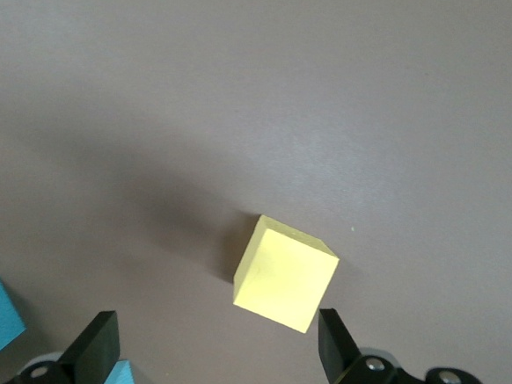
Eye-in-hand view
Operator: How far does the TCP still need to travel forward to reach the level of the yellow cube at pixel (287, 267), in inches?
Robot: about 3 in
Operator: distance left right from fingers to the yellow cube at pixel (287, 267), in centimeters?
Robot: right 5 cm
